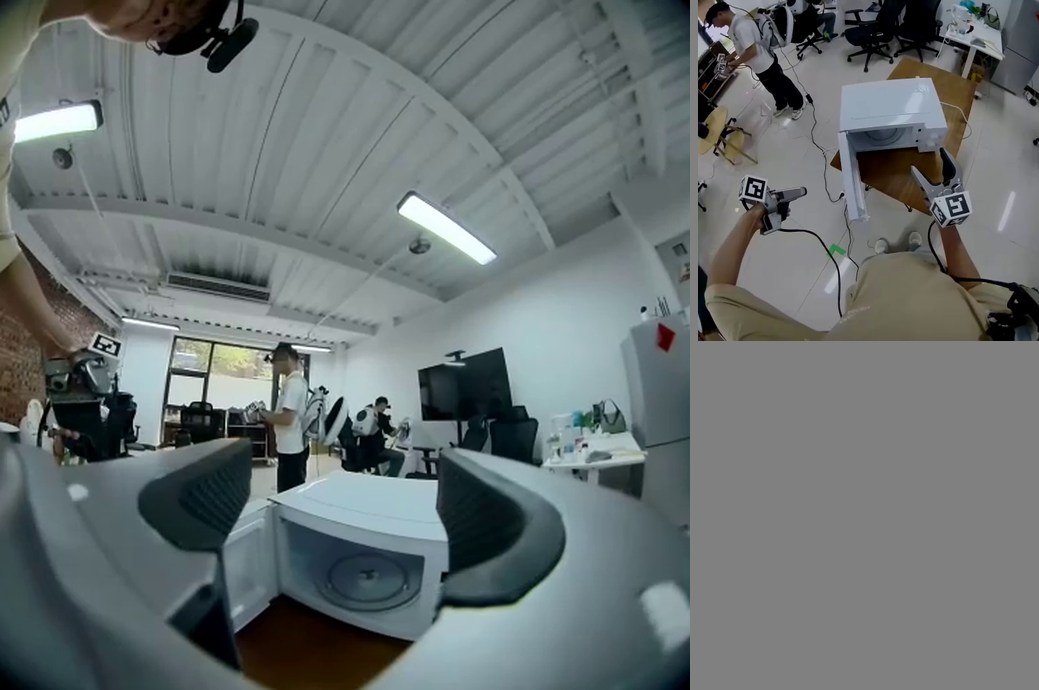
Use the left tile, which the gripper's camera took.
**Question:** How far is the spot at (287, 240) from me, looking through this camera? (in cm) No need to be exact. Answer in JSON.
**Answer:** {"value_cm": 217}

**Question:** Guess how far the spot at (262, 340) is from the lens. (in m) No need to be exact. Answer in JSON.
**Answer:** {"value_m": 4.58}

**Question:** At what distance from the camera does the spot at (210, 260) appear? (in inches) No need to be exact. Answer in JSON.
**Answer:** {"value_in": 97}

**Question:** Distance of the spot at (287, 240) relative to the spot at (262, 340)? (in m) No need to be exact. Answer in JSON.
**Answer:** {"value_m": 2.91}

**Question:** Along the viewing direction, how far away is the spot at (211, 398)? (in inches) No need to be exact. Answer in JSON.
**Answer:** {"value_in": 154}

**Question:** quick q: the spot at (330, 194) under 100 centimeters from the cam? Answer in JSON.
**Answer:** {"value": false}

